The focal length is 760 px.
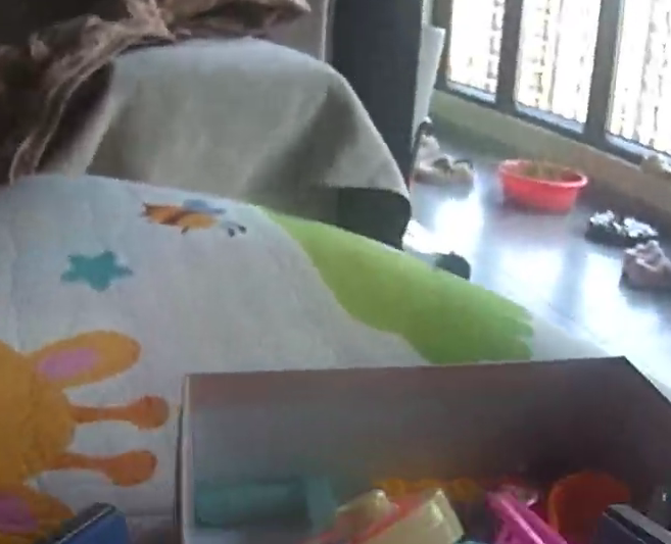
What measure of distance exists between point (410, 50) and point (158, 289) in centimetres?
104.0

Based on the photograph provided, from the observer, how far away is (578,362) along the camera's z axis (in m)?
0.319

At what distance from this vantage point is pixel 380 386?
12.12 inches

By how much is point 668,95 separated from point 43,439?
2.814m

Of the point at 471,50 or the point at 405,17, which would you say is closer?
the point at 405,17

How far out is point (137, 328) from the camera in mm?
451

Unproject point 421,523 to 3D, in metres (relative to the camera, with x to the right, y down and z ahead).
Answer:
(0.027, 0.079, 0.232)

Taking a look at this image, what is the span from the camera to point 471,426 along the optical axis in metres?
0.317

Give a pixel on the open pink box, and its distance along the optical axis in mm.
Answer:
(417, 385), 310 mm

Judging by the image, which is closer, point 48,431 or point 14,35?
point 48,431

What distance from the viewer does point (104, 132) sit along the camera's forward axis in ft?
2.348

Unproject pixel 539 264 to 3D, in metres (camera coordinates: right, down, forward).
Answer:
(0.606, -0.026, 2.216)

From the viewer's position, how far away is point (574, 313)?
1.895 m

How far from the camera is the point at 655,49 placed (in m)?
2.677

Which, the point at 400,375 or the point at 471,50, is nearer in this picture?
the point at 400,375

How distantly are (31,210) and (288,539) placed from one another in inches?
14.89

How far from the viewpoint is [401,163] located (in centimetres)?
147.3

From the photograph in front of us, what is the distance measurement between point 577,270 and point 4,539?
6.851 ft
